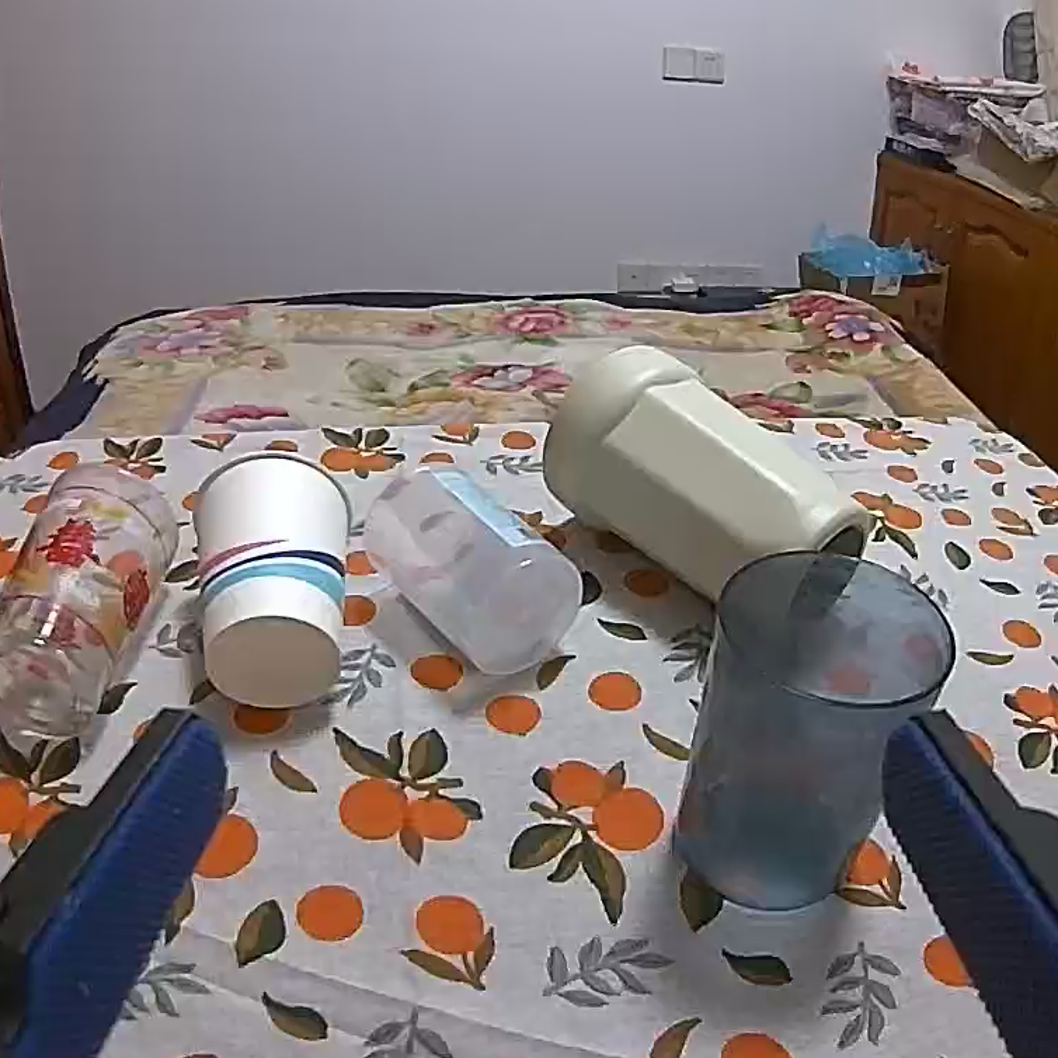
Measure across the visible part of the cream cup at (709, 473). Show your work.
Actual size ≈ 7.6 cm
Opposite edges: (647, 557), (751, 418)
Size in pixels = sqrt((751 - 647)^2 + (557 - 418)^2) = 174 px
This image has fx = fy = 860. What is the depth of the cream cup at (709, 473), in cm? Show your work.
Distance = focal length * actual size / size in pixels = 860 * 7.6 / 174 = 37.6 cm
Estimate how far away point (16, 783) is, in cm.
25.8
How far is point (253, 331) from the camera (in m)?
1.332
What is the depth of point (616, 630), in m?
0.366
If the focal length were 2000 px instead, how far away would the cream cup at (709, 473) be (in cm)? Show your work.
Distance = focal length * actual size / size in pixels = 2000 * 7.6 / 174 = 87.4 cm
